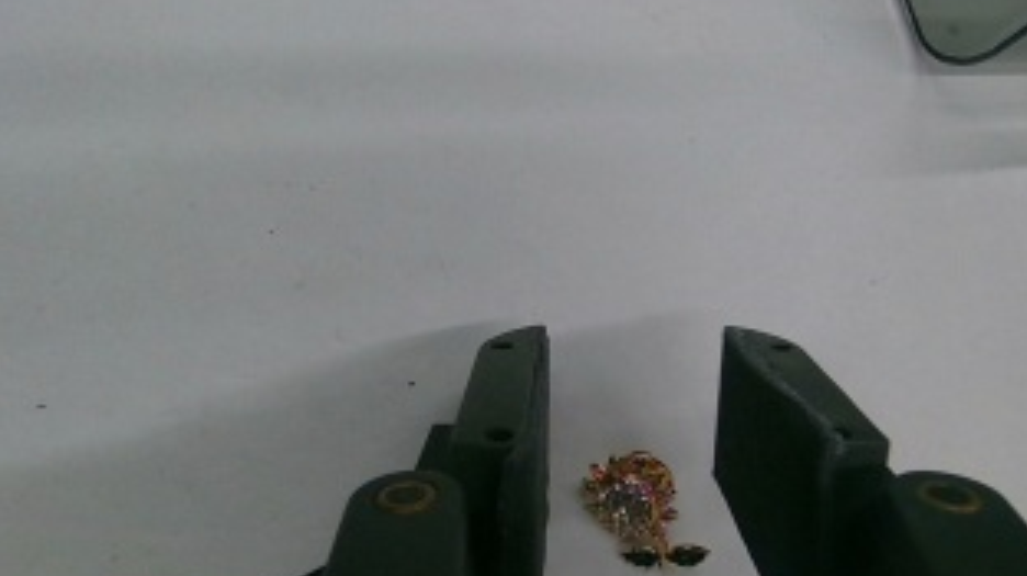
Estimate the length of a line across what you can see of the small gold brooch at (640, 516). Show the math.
Physical size ≈ 1.9 cm
Edge pixels: (613, 455), (661, 564)
Apparent size = √((661 − 613)² + (564 − 455)²) = 119 px
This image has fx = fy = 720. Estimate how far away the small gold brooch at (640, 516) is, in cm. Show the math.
Depth = focal length × physical size ÷ apparent size = 720 × 1.9 ÷ 119 = 11.5 cm
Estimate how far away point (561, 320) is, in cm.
11.9
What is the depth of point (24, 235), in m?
0.093
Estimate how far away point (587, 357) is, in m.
0.119
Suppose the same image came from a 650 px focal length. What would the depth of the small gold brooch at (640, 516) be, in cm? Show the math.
Depth = focal length × physical size ÷ apparent size = 650 × 1.9 ÷ 119 = 10.4 cm
